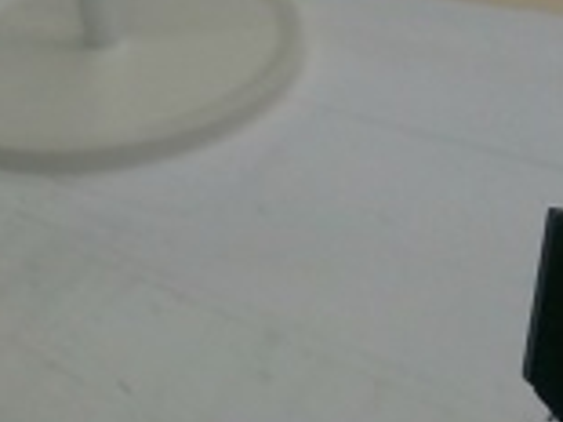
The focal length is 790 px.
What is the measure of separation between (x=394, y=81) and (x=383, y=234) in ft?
0.364

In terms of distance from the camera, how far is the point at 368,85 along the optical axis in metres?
0.386

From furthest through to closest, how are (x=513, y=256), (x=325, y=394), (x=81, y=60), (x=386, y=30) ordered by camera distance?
(x=386, y=30) > (x=81, y=60) > (x=513, y=256) > (x=325, y=394)

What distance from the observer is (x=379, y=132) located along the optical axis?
35.5 centimetres

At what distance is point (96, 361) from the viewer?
0.255 meters

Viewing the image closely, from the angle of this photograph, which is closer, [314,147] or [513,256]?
[513,256]

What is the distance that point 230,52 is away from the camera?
39.5 cm

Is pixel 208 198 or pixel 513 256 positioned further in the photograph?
pixel 208 198

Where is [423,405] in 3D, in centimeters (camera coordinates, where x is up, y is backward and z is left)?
(-5.8, -24.1, -4.1)

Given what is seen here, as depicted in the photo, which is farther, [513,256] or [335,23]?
[335,23]

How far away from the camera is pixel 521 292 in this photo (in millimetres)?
277

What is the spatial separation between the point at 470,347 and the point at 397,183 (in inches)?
3.44

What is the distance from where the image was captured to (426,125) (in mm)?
358

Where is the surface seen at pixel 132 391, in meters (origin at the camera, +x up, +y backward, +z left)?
(-0.057, -0.246, 0.047)

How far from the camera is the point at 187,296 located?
278 millimetres

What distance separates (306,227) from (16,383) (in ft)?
0.403

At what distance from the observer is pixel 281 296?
278 mm

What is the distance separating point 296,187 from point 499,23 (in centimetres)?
17.1

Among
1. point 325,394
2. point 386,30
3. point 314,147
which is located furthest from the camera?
point 386,30

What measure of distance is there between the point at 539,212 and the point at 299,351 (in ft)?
0.365

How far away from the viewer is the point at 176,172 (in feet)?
1.102

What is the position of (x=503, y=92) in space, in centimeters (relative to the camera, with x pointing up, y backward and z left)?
(5.3, -37.7, -9.8)

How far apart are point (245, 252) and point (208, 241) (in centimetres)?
1.6
